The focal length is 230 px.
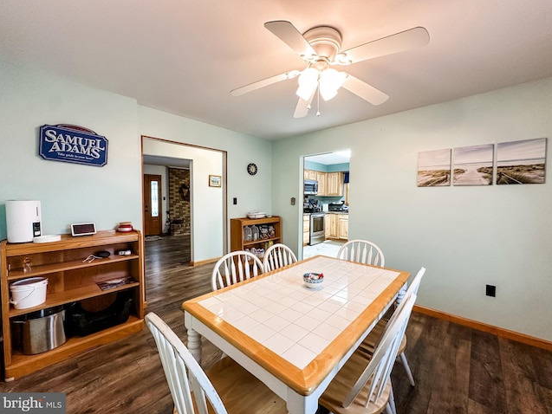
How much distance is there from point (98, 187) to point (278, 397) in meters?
2.37

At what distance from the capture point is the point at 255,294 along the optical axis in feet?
4.57

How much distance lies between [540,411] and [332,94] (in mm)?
2346

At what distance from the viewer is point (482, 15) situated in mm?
1241

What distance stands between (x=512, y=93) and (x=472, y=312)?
2.12 m

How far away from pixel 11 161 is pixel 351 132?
3.47 meters

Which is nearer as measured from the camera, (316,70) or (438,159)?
(316,70)

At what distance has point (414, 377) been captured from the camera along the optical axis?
1.68m

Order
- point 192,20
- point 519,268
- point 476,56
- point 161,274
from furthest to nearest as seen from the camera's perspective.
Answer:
point 161,274, point 519,268, point 476,56, point 192,20

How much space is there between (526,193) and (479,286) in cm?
96

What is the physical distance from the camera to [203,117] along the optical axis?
299 centimetres

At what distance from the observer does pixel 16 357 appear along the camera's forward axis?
1695 millimetres

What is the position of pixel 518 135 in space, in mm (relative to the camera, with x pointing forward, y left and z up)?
(2063, -2197, 647)

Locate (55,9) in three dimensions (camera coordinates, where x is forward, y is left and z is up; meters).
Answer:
(1.24, 1.20, 1.08)

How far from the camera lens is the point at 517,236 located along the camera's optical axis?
2089mm

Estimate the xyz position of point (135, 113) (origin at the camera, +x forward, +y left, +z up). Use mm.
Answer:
(2429, 1502, 1005)

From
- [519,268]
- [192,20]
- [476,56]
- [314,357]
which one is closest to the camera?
[314,357]

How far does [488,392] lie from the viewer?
5.05ft

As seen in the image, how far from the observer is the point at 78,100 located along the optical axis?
2078 millimetres

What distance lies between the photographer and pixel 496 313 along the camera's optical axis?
7.18ft

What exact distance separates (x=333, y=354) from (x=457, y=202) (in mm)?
2329

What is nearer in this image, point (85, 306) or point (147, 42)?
point (147, 42)

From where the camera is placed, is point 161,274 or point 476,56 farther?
point 161,274
